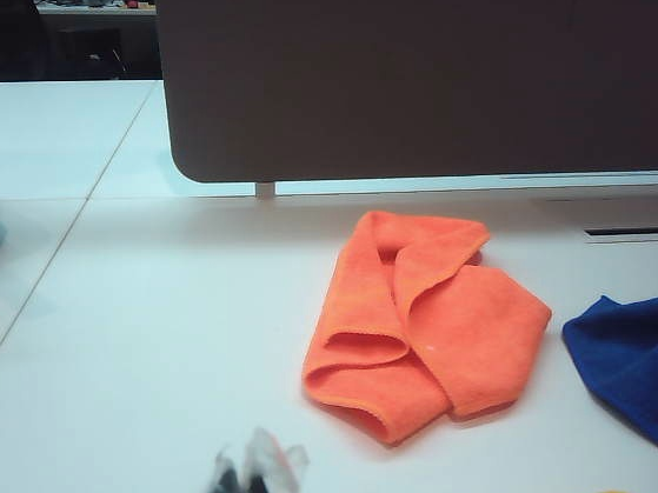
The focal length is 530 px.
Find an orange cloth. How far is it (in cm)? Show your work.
Location: (425, 335)
Endpoints: (326, 297), (531, 365)
Apparent span = sqrt((531 - 326)^2 + (365 - 297)^2) = 216 px
True span ≈ 14.5 cm
Depth = focal length * true span / apparent span = 530 * 14.5 / 216 = 35.6 cm
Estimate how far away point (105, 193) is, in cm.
62.4
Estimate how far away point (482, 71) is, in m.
0.565
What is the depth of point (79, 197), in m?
0.612
